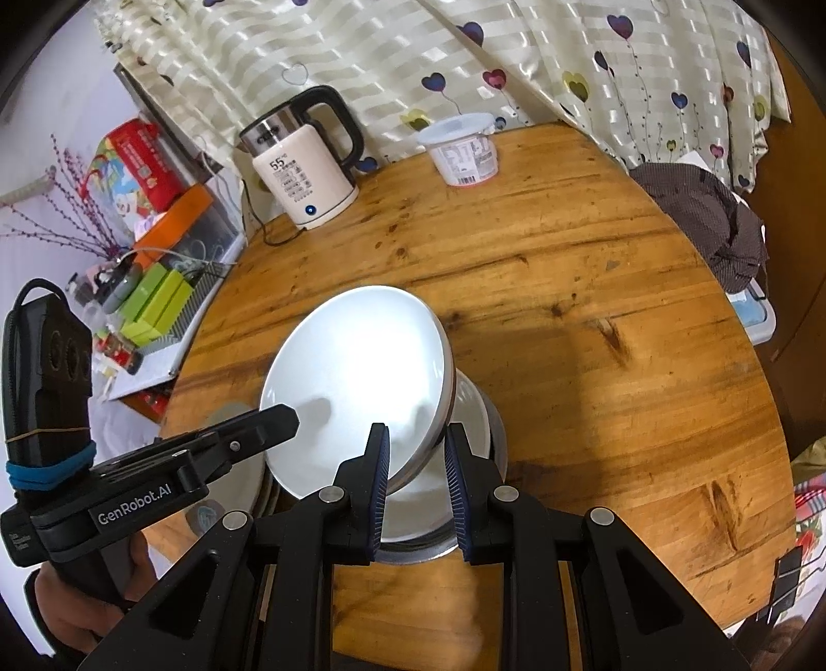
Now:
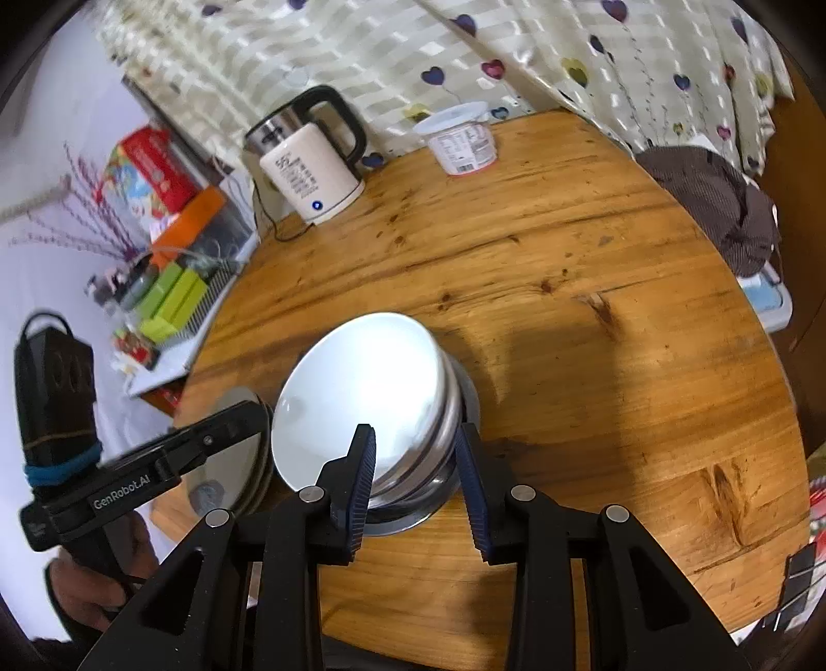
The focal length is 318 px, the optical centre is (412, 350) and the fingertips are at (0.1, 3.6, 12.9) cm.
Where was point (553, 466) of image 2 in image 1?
[567, 487]
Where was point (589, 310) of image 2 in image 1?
[598, 336]
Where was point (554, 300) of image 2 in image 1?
[564, 324]
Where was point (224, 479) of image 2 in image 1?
[224, 499]
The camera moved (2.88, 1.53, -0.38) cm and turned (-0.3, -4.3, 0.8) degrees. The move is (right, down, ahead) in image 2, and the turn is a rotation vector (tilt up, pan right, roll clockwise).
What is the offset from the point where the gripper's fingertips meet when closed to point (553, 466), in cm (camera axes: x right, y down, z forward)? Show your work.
Match in image 1: (567, 487)
Lens distortion: too large to triangulate
Depth ~ 16.4 cm
Right of the camera ~ 8.2 cm
Down from the camera ~ 6.8 cm
Offset = (right, down, depth) - fingertips = (8.2, 6.8, 16.4) - (0.1, 3.6, 12.9) = (8.1, 3.2, 3.5) cm
Would closing now pinch that exact spot? no
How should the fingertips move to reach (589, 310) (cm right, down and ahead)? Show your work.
Match in image 1: (598, 336)
Lens distortion: too large to triangulate
Depth ~ 20.7 cm
Right of the camera ~ 13.0 cm
Down from the camera ~ -2.9 cm
Offset = (right, down, depth) - fingertips = (13.0, -2.9, 20.7) - (0.1, 3.6, 12.9) = (12.9, -6.5, 7.8) cm
Would closing now pinch that exact spot? no
